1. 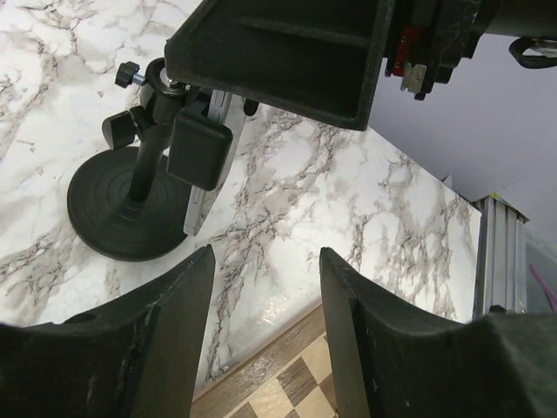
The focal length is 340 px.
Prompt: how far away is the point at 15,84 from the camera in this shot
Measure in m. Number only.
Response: 0.315

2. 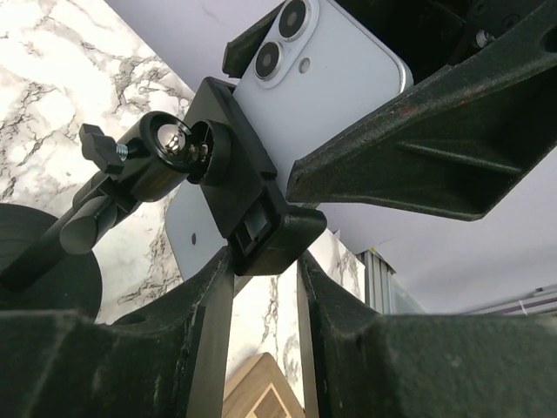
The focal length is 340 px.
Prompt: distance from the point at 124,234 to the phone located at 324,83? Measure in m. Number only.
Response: 0.241

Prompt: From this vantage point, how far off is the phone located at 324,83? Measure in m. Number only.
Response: 0.118

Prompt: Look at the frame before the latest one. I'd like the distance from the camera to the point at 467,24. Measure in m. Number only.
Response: 0.100

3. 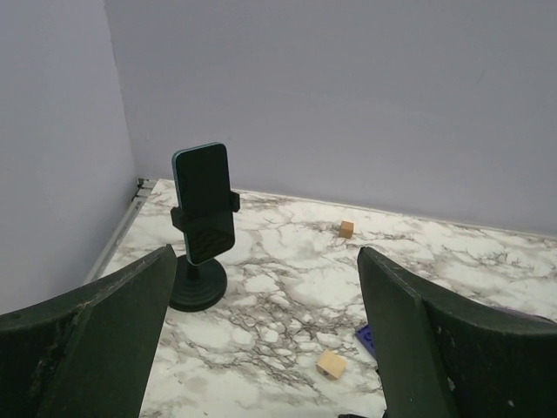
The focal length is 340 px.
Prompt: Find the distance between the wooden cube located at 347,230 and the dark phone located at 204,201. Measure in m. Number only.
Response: 0.369

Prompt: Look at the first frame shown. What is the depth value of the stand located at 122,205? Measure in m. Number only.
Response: 0.305

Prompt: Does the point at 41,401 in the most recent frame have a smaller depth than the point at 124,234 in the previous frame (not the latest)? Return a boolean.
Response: True

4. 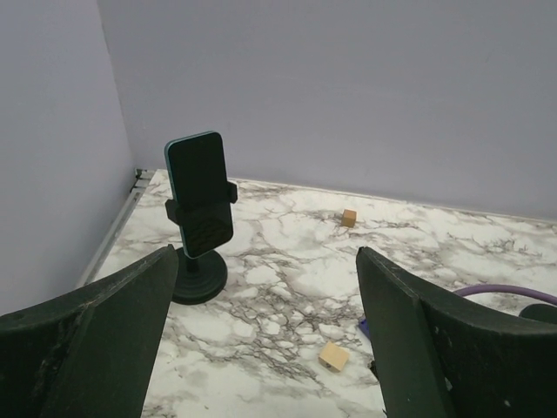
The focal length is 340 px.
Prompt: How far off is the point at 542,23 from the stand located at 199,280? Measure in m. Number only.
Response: 0.679

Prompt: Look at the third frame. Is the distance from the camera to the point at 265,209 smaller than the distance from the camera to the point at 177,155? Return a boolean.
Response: False

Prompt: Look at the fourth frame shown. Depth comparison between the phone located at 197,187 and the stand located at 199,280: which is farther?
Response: stand

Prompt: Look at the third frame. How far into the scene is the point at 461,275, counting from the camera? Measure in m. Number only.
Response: 0.675

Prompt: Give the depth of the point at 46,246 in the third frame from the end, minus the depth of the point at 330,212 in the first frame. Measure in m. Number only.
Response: -0.253

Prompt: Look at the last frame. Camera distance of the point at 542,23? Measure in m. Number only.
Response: 0.535

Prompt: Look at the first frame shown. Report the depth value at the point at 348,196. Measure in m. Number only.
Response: 0.450

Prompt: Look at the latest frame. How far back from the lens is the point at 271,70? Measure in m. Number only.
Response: 0.614

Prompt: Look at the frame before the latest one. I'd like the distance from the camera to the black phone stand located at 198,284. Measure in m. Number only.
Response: 0.556

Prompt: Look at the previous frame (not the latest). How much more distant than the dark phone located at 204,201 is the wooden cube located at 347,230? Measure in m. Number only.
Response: 0.285

